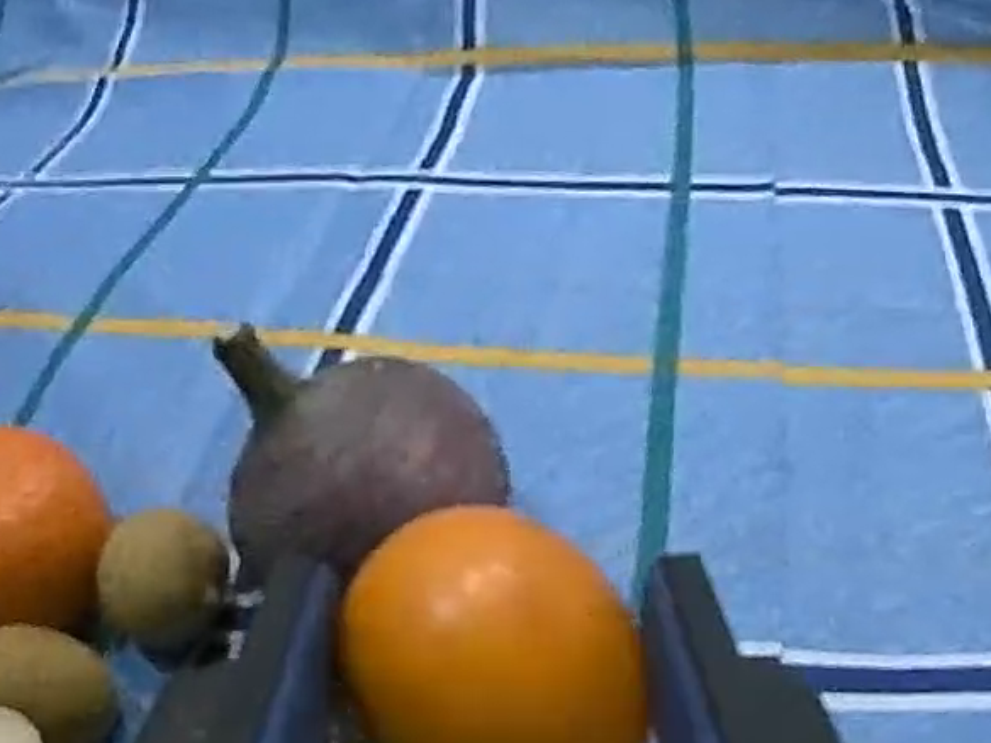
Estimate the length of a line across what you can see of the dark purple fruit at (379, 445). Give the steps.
Physical size ≈ 4.3 cm
Endpoints: (239, 457), (497, 436)
Size in the image = √((497 − 239)² + (457 − 436)²) = 259 px
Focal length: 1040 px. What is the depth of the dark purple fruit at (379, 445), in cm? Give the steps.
Distance from the camera = focal length × physical size / size in the image = 1040 × 4.3 / 259 = 17.3 cm
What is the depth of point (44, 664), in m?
0.158
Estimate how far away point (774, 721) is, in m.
0.087
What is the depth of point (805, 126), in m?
0.308
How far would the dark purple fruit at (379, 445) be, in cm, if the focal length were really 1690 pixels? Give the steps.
Distance from the camera = focal length × physical size / size in the image = 1690 × 4.3 / 259 = 28.1 cm
